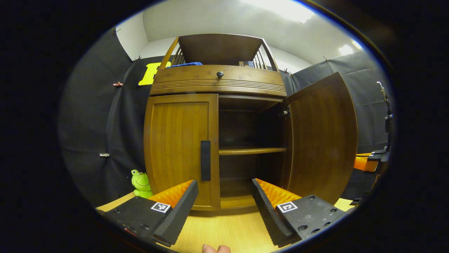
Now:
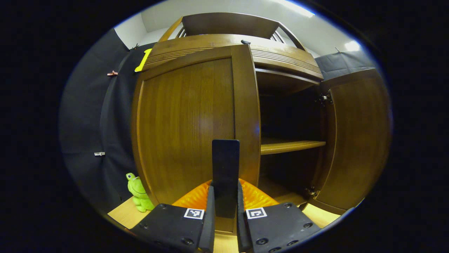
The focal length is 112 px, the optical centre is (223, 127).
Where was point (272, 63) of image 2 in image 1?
[238, 90]
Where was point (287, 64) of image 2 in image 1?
[251, 89]
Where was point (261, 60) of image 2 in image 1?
[230, 88]
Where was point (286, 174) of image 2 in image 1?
[264, 176]
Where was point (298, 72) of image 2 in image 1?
[262, 94]
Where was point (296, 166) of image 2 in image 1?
[269, 168]
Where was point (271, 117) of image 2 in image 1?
[251, 128]
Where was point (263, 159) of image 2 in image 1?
[245, 164]
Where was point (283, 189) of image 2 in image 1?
hidden
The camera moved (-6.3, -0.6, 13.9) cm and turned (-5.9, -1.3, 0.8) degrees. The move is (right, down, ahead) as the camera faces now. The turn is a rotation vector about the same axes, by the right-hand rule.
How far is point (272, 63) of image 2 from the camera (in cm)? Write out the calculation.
Match in image 1: (238, 90)
Lens distortion: too large to triangulate
Depth ≈ 22.1 cm
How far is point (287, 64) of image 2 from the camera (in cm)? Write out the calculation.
Match in image 1: (251, 89)
Lens distortion: too large to triangulate
Depth ≈ 22.3 cm
